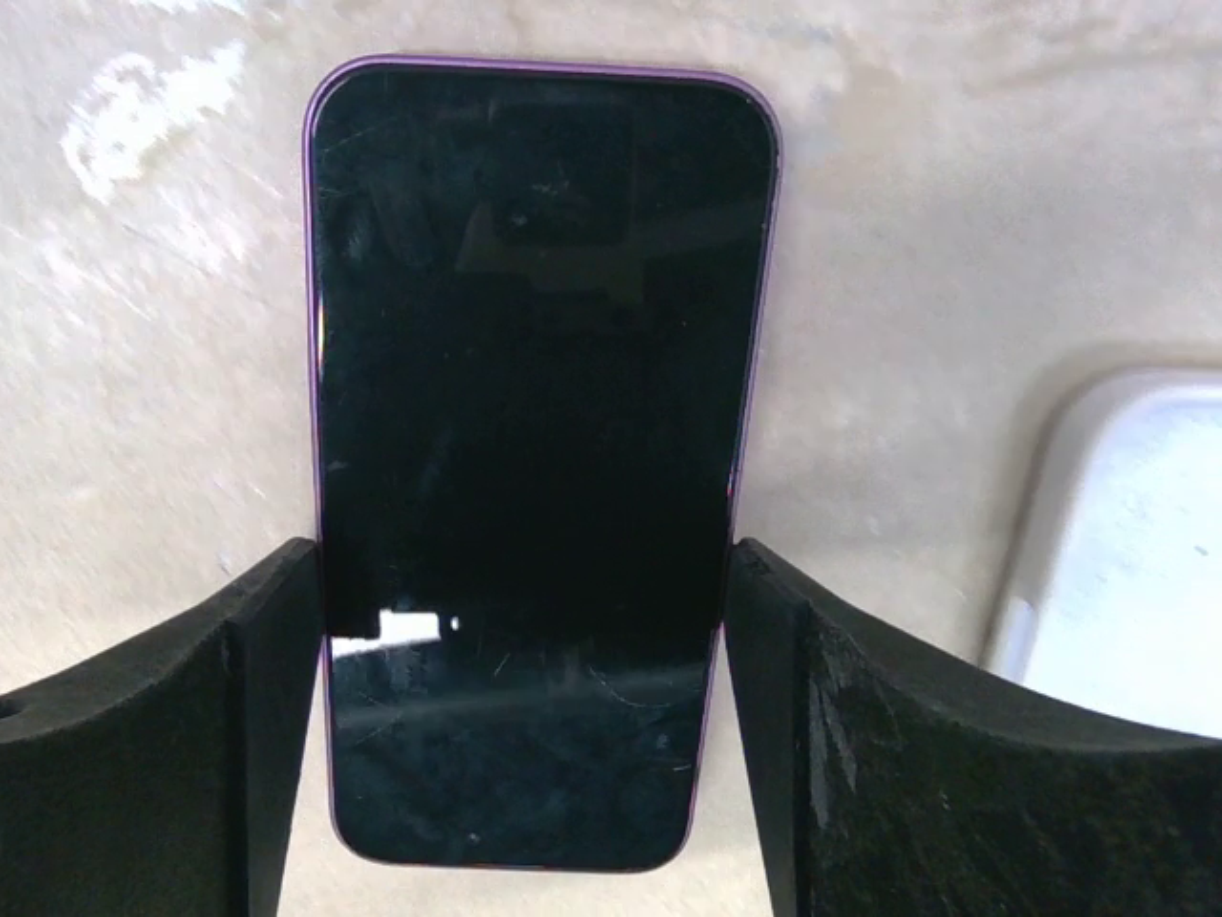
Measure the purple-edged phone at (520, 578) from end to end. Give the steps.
Physical span ≈ 14.5 cm
Edge pixels: (506, 868), (546, 63)
Apparent span = √((546 − 506)² + (868 − 63)²) = 806 px
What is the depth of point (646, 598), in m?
0.148
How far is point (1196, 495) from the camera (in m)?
0.155
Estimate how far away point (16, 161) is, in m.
0.126
